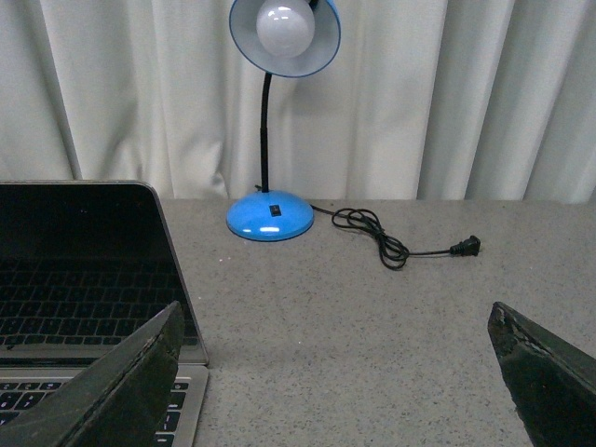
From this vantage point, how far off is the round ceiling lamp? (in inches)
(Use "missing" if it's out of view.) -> missing
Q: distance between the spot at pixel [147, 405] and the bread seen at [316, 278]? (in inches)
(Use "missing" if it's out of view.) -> missing
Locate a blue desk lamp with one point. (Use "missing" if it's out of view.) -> [270, 219]
